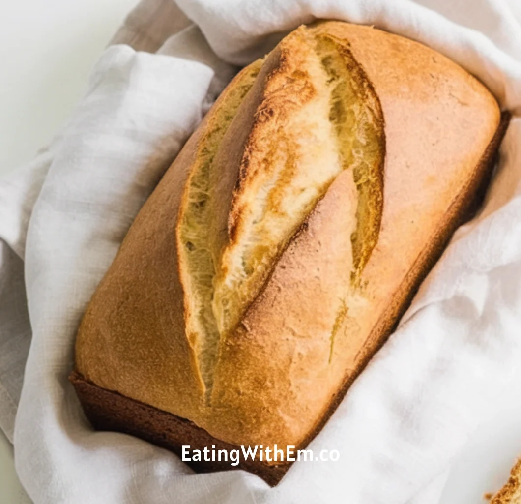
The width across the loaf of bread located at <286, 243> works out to 120 millimeters.
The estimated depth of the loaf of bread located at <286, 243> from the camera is 455 millimeters.
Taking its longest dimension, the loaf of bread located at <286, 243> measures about 215 millimeters.
